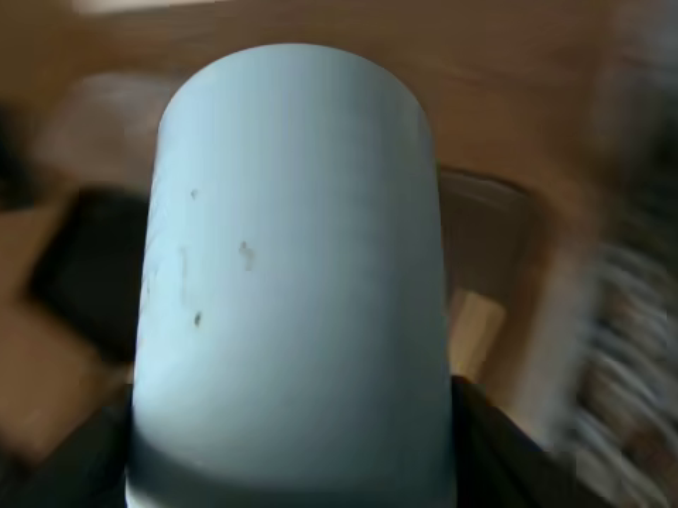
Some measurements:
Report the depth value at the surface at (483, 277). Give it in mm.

approximately 406 millimetres

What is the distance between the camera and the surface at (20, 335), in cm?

approximately 61.9 centimetres

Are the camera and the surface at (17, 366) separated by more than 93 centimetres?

no

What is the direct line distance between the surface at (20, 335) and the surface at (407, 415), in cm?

approximately 72.4 centimetres

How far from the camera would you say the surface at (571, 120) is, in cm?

approximately 43.5 centimetres

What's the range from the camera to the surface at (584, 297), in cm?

approximately 37.3 centimetres

